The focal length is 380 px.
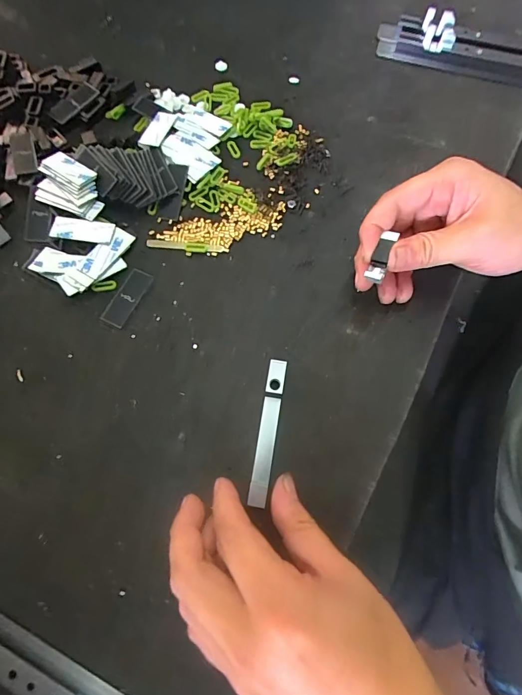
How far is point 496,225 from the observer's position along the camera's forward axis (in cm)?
23.8

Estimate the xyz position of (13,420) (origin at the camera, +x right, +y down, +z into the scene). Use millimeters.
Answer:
(-179, 53, 273)

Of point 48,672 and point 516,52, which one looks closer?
point 48,672

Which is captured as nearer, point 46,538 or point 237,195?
point 46,538

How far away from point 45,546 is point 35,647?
2.11 inches

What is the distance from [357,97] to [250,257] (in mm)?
205

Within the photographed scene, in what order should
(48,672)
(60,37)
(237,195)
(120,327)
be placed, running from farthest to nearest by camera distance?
(60,37), (237,195), (120,327), (48,672)

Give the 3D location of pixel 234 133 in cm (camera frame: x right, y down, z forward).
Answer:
(-2.5, -20.1, 35.4)

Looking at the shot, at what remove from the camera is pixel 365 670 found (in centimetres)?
16.4

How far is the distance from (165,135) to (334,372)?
257 millimetres

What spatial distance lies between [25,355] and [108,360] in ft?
0.206

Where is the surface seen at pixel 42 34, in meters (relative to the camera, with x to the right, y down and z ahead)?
(-0.236, -0.338, 0.407)

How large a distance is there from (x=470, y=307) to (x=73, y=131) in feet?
1.467

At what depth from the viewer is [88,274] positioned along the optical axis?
0.295 m

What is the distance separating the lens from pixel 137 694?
22.2 cm

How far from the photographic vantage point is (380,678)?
165 mm

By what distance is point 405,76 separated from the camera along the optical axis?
14.95 inches

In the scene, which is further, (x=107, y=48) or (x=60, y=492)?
(x=107, y=48)

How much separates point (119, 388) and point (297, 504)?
0.496 ft

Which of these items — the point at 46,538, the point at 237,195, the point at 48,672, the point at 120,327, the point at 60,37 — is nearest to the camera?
the point at 48,672

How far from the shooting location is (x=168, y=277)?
0.309m

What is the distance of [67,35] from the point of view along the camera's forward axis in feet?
1.318

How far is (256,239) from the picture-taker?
12.67 inches
